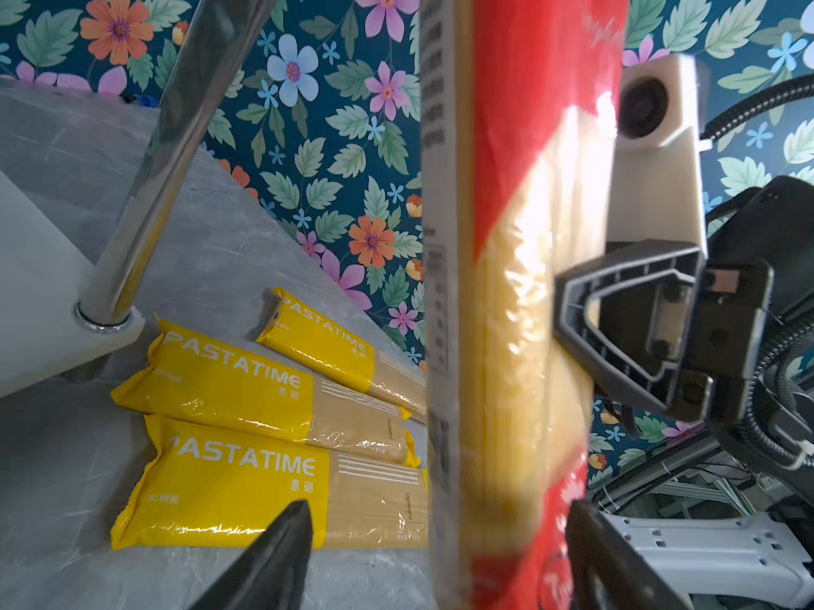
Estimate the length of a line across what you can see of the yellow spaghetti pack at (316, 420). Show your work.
Physical size ≈ 28.2 cm
Edge pixels: (148, 365), (414, 453)
Size in pixels = sqrt((414 - 148)^2 + (453 - 365)^2) = 280 px
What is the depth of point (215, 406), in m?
0.310
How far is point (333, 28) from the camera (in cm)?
51.5
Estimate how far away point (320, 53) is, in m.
0.532
